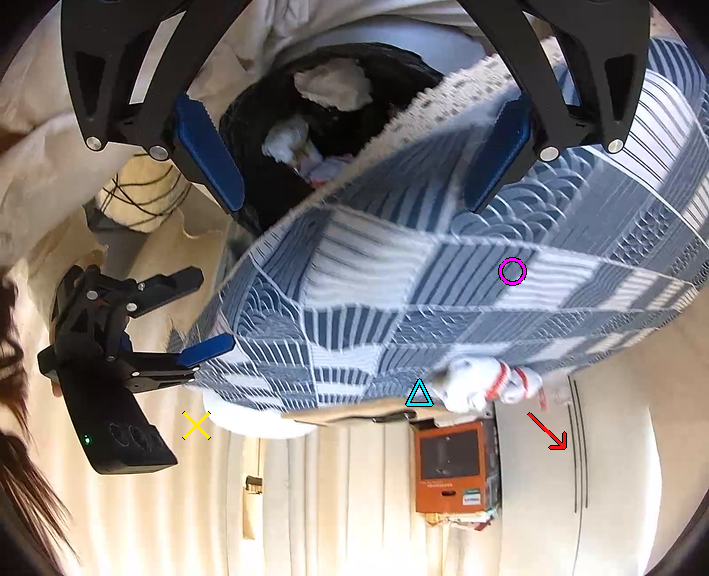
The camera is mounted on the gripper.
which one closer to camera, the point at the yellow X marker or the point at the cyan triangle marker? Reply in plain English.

The point at the cyan triangle marker is closest.

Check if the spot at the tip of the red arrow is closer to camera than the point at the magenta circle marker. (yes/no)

No

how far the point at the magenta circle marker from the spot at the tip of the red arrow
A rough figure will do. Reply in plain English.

1588 mm or so.

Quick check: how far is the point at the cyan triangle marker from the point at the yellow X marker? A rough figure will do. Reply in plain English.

roughly 787 mm

